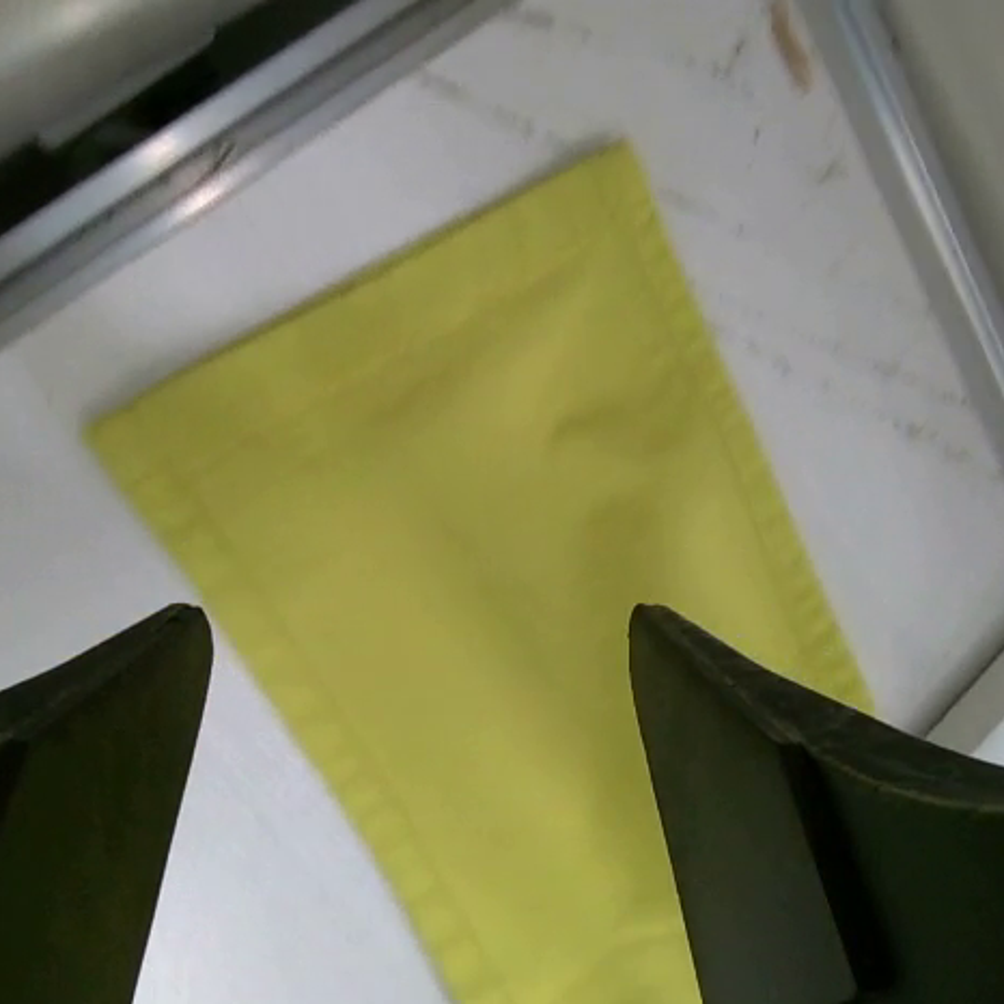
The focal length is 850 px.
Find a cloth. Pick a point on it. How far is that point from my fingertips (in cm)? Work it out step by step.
Where the fingertips would meet: pixel (416, 621), depth ≈ 14.9 cm
Cloth: pixel (423, 494), depth ≈ 25.7 cm
Forward = object depth − fingertip depth = 25.7 − 14.9 = 10.8 cm
Right of the fingertips ≈ -0.2 cm
Down from the fingertips ≈ -2.7 cm
Distance = √(forward² + right² + down²) = √(10.8² + (-0.2)² + (-2.7)²) = 11.1 cm
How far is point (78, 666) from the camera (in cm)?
11.0
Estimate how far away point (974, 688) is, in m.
0.337
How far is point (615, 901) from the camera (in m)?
0.299
